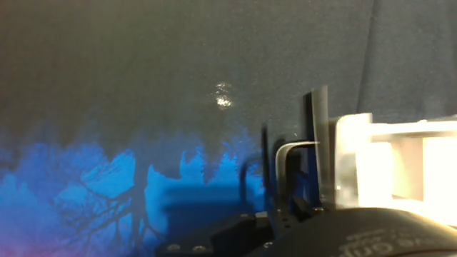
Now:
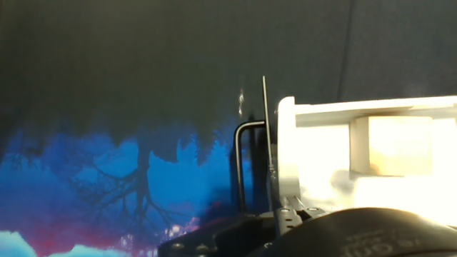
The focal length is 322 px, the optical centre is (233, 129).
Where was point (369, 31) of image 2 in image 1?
[390, 37]
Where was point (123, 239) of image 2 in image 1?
out of view
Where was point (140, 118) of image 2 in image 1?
[137, 127]
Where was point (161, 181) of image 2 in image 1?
[161, 201]
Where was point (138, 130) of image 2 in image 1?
[134, 141]
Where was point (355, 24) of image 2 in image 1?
[376, 30]
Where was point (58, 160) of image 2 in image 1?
[36, 177]
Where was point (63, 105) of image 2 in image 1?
[43, 110]
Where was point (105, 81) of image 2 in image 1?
[96, 83]
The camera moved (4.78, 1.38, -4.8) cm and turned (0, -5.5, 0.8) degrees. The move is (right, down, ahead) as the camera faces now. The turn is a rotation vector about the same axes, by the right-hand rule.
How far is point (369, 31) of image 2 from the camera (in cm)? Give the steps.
In image 1: (390, 37)
Lens distortion: small
Without the rotation = (390, 37) rotated by (0, 5.5, -0.8) degrees = (429, 30)
Disparity in x = 429 - 369 = 60 px
Pixels from centre = 429 - 233 = 196 px
Depth = (focal length * move right - pixels from centre * move ahead) / disparity = (322 * 4.78 - 196 * (-4.8)) / 60 = (1539.16 - (-940.8)) / 60 = 2479.96 / 60 = 41.3 cm
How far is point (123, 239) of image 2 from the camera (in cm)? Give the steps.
In image 1: out of view, so can't triangulate
Estimated depth: about 40.4 cm
